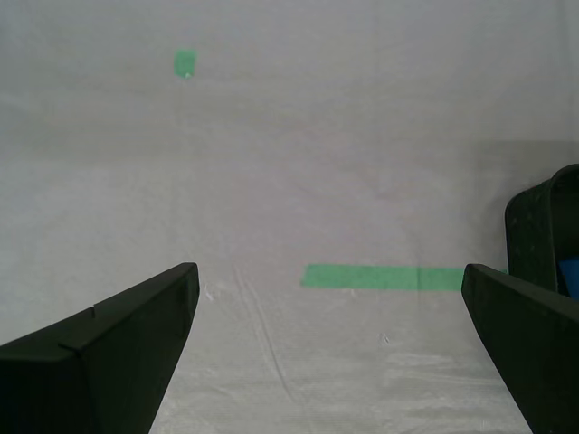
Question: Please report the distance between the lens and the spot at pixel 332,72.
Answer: ~31.3 cm.

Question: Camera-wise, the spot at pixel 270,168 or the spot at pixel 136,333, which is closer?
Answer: The spot at pixel 136,333.

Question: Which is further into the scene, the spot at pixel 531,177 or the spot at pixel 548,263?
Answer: The spot at pixel 531,177.

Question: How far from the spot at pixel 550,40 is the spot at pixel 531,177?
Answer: ~13.2 cm.

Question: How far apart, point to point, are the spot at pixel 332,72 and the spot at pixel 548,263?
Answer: ~22.7 cm.

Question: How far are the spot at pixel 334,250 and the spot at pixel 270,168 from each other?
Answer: ~8.8 cm.

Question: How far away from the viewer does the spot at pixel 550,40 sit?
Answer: ~32.0 cm.

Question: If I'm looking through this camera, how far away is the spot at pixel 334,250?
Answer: ~29.3 cm.

